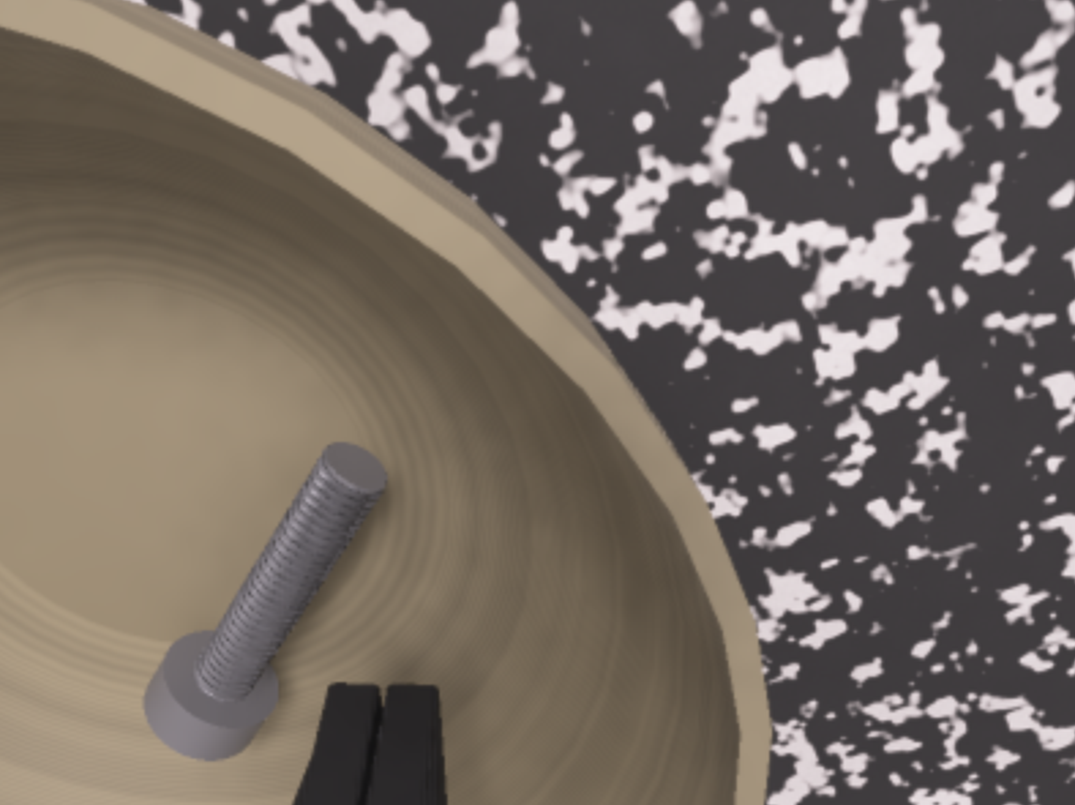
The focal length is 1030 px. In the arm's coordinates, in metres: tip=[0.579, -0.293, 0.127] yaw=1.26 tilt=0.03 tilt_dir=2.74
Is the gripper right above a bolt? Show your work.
Bolt: at (222, 675)
Going straight down, the gripper lands at: (422, 562)
Error right in the picture ≈ -0.030 m
Error up in the picture ≈ -0.011 m
Picture right, in the arm's axes = (cos(yaw), sin(yaw)) = (cos(1.26), sin(1.26)) = (0.306, 0.952)
Picture up, in the arm's axes = (-sin(yaw), cos(yaw)) = (-0.952, 0.306)
Move = error right × picture right + error up × picture up = -0.030 × (0.306, 0.952) + (-0.011) × (-0.952, 0.306) = (0.001, -0.032) m
Target = tip + move = (0.579, -0.293) + (0.001, -0.032) = (0.580, -0.325) m
Distance to move = √(0.001² + (-0.032)²) = 0.032 m
Lined up (within 0.02 m)? 0.032 ≥ 0.02, so no
